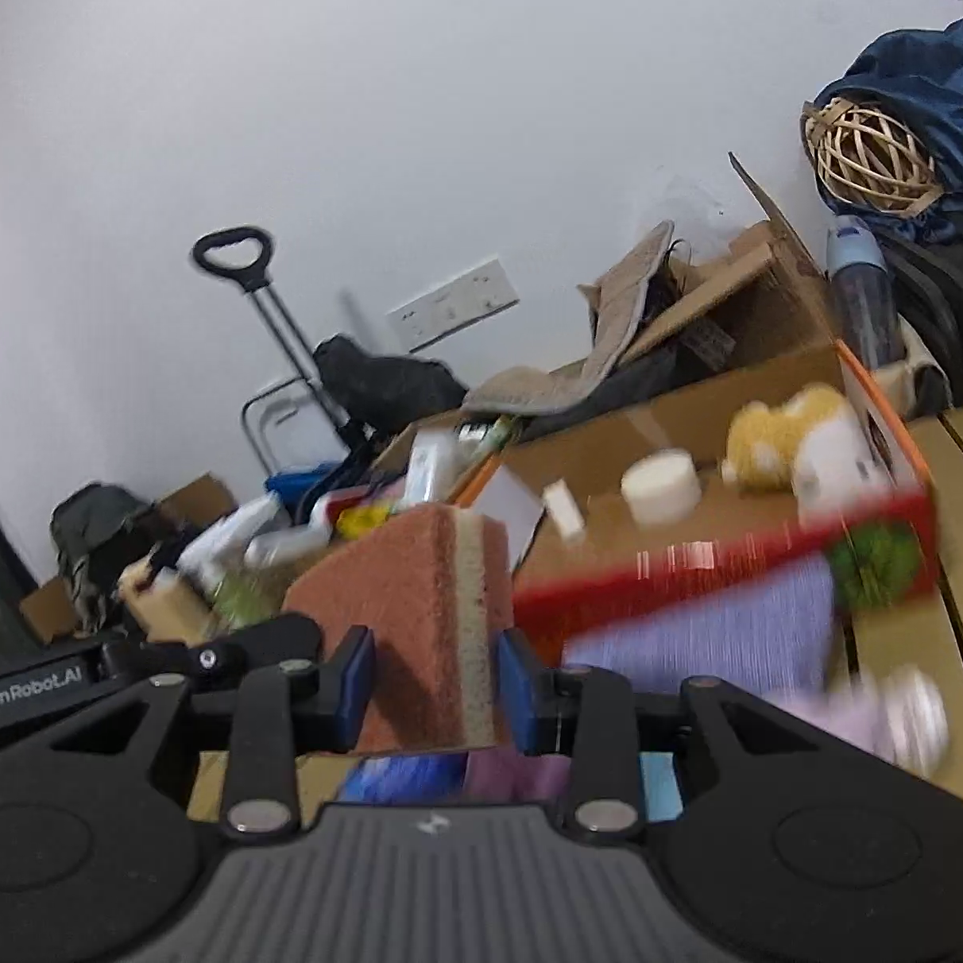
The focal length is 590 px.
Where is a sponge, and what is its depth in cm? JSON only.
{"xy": [427, 581], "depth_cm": 14.2}
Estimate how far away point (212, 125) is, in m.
1.027
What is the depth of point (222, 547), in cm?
62.1
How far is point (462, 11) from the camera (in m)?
0.750
